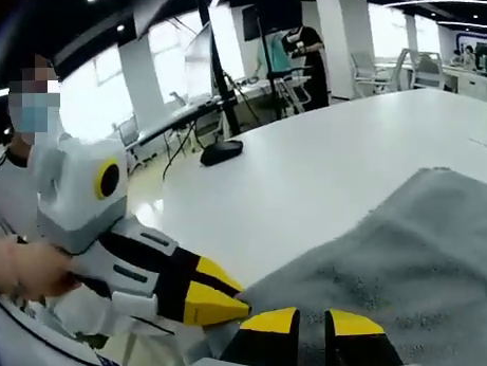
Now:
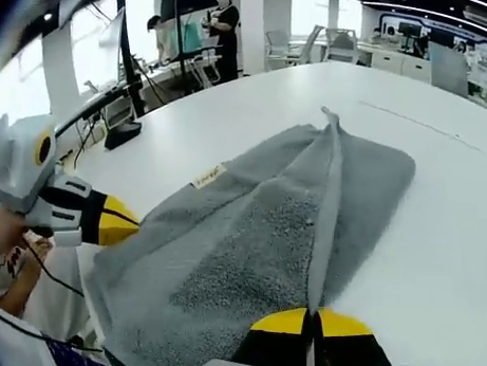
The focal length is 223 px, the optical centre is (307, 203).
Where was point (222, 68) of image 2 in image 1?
[311, 89]
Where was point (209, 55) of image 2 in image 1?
[299, 76]
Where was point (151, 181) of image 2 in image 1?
[264, 213]
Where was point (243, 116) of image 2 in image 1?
[360, 148]
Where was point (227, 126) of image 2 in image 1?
[346, 157]
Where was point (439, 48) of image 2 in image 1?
out of view
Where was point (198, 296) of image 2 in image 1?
out of view
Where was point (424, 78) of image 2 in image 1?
out of view
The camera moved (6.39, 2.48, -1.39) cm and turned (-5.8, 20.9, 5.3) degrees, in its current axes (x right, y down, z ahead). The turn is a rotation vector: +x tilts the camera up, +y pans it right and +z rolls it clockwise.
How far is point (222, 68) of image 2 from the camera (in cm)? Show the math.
In image 1: (311, 89)
Lens distortion: too large to triangulate
Depth by eye ≈ 183.4 cm
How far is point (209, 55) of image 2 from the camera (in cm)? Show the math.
In image 1: (299, 76)
Lens distortion: too large to triangulate
Depth by eye ≈ 155.8 cm
